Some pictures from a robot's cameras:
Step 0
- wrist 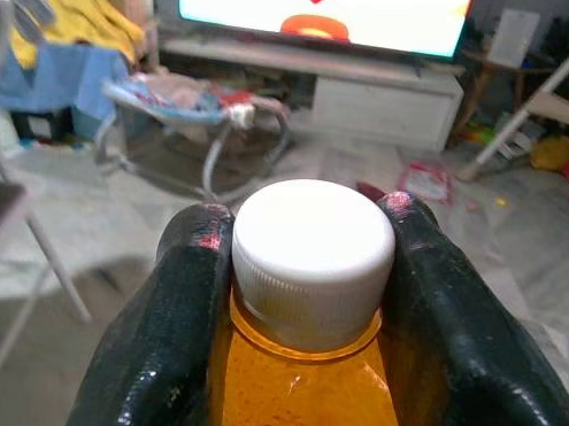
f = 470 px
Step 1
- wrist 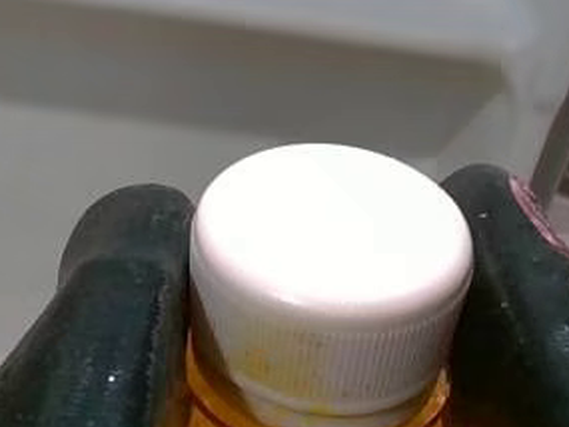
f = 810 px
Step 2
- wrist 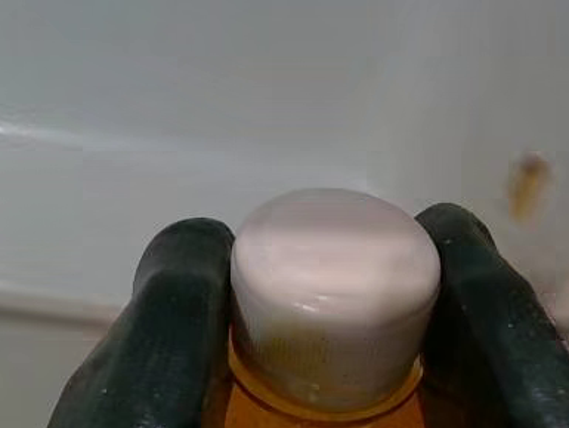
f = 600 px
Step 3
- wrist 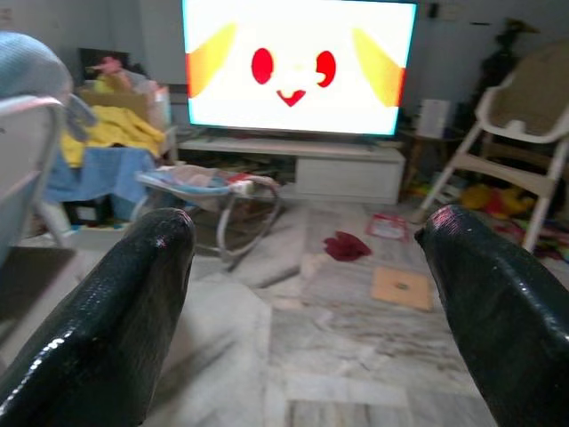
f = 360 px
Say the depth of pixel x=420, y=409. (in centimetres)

91.5 centimeters

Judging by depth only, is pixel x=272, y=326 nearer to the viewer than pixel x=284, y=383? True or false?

False

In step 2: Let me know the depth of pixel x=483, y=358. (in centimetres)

6.6 centimeters

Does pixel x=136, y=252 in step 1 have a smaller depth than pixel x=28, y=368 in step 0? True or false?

True

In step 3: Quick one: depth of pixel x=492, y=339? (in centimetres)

7.0 centimeters

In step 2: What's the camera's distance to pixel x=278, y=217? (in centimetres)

8.2 centimeters

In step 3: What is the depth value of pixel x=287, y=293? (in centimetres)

130.4 centimeters

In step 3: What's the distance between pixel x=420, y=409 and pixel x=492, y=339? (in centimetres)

102.1 centimeters

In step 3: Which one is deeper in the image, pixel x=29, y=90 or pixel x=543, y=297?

Pixel x=29, y=90

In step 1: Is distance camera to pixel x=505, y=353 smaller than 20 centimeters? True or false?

True

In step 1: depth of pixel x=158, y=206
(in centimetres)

8.3 centimeters

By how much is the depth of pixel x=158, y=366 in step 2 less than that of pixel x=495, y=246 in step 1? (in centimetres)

2.0 centimeters

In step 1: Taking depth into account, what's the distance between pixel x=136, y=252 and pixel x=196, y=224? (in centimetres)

0.6 centimeters

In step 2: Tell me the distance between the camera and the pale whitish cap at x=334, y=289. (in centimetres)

7.1 centimeters

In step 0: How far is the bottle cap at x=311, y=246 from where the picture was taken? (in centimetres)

7.1 centimeters

